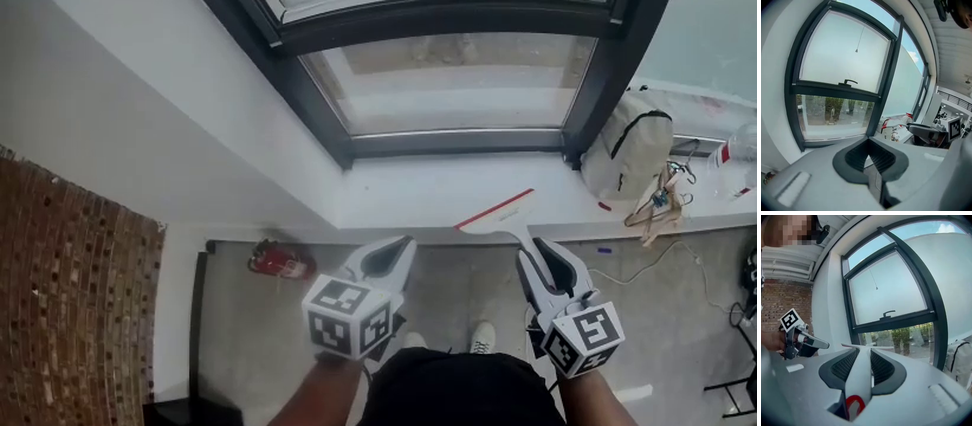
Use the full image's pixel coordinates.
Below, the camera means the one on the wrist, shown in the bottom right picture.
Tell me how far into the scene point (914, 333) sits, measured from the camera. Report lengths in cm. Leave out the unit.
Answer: 51.3
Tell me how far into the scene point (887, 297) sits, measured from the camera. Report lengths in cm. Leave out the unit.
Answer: 61.7
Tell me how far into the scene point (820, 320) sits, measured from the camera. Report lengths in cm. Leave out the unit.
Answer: 79.5
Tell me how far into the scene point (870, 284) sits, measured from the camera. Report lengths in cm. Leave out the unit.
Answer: 71.8
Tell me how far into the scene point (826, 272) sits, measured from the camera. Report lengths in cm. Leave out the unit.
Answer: 70.0
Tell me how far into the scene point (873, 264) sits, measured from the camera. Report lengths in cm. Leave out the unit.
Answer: 65.6
